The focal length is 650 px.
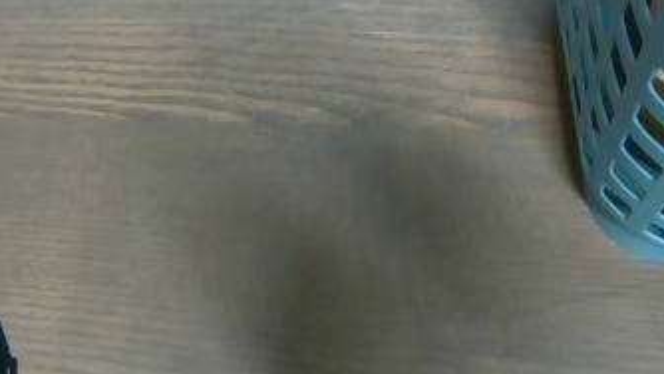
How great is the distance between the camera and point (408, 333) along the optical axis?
0.33 m

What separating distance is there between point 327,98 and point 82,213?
156mm

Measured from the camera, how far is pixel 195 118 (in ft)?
1.28

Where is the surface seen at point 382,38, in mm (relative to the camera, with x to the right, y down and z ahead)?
(32, -95, 409)

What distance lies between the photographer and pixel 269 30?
16.44 inches

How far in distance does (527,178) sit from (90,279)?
0.801 feet

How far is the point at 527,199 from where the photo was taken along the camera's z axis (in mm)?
355

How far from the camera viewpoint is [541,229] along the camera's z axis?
34.7 centimetres

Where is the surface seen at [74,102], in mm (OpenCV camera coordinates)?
(-162, -53, 399)

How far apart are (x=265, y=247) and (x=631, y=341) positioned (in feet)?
0.62

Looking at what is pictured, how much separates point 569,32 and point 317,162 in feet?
0.51

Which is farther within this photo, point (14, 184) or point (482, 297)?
point (14, 184)

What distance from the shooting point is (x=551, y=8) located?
0.41m

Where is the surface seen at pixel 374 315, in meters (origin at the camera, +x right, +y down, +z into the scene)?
(0.021, 0.064, 0.332)

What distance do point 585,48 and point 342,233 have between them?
0.15 meters

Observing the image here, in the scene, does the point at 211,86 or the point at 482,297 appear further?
the point at 211,86

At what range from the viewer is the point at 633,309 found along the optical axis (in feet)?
1.07

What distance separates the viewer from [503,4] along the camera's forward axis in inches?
16.43

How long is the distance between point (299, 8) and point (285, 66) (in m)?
0.05

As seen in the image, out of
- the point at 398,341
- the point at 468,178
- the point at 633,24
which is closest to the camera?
the point at 633,24

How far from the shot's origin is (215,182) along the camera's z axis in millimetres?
369

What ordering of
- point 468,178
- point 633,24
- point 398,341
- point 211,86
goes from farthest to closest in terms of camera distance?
1. point 211,86
2. point 468,178
3. point 398,341
4. point 633,24

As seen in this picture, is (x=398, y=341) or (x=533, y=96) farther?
(x=533, y=96)
